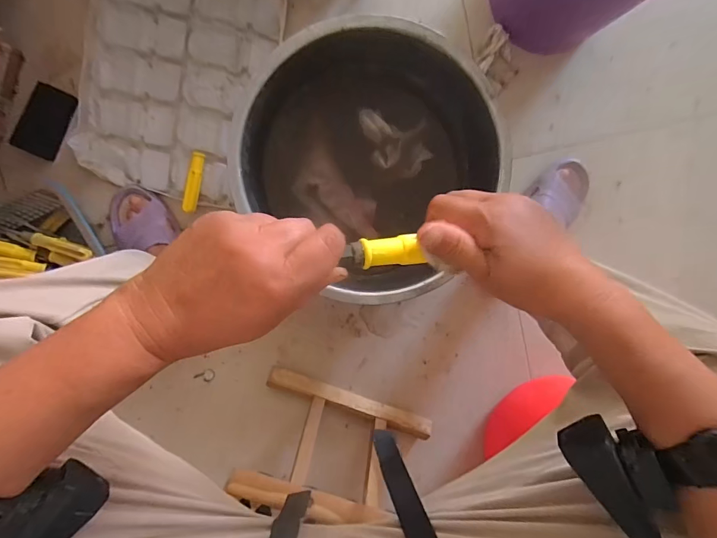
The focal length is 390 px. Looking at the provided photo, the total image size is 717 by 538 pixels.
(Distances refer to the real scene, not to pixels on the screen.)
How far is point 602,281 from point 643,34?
702 mm

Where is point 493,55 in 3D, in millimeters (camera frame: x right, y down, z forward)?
(231, -364, 666)

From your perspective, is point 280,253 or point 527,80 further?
point 527,80

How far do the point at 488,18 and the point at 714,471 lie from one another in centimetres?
71.7

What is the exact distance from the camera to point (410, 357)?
71.1 centimetres

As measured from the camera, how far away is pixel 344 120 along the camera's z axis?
2.148ft

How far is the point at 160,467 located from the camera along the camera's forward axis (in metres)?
0.329

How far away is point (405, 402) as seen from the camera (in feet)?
2.353

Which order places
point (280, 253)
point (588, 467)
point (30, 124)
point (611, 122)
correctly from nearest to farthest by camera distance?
point (280, 253) → point (588, 467) → point (30, 124) → point (611, 122)

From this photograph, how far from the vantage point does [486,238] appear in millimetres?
247

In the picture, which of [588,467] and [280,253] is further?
[588,467]

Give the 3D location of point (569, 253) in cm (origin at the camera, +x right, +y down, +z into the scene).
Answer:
(13.6, -1.0, 25.1)

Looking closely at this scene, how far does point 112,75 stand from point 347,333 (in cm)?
57.2

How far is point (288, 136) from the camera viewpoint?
60.3cm

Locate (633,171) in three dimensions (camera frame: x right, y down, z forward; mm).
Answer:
(503, -177, 715)

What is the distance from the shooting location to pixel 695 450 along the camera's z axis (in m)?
0.214

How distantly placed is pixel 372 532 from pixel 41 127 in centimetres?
74.5

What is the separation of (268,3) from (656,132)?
720mm

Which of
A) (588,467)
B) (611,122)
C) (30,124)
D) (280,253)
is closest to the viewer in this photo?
(280,253)

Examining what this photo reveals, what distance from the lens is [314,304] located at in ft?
2.252

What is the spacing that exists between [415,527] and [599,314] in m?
0.233

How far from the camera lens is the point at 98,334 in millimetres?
201

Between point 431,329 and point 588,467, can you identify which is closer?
point 588,467
